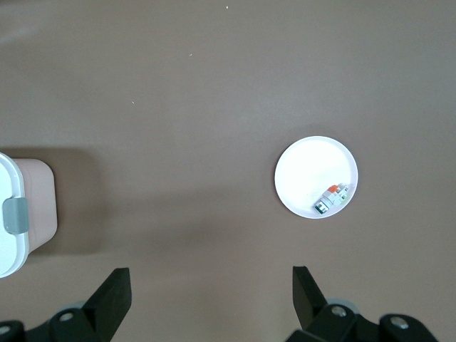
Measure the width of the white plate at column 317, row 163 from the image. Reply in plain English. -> For the white plate at column 317, row 163, the width is 7.2 inches.
